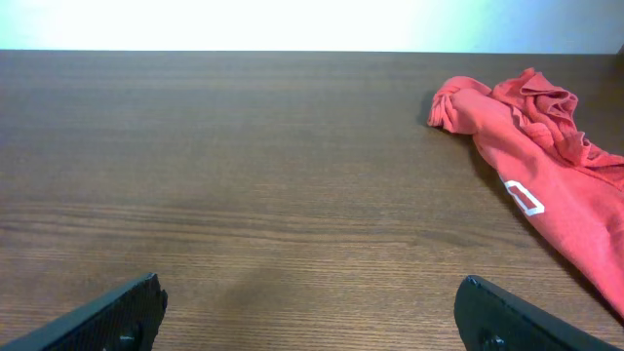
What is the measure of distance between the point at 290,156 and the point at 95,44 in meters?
0.48

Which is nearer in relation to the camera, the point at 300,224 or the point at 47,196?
the point at 300,224

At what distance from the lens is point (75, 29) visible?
0.56 meters

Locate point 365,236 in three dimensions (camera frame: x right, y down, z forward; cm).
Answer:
(4.9, 5.4, 27.8)

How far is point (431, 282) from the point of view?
0.808 ft

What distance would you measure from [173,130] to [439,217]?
12.80 inches

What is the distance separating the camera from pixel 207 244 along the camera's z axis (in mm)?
273

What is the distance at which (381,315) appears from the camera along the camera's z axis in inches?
8.96

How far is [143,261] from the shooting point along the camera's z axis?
0.26 metres

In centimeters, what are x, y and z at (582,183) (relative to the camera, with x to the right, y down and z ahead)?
(24.7, 0.8, 28.3)

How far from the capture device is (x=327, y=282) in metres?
0.25

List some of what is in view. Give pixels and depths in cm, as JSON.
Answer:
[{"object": "red garment", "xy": [546, 180], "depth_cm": 28.2}]

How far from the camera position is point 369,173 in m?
0.34

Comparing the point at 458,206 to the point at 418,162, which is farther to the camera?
the point at 418,162

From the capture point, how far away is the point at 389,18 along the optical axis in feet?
1.78

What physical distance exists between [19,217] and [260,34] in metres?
0.44

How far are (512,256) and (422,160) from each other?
0.13 metres

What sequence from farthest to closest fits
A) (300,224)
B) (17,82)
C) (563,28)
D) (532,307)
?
(563,28), (17,82), (300,224), (532,307)
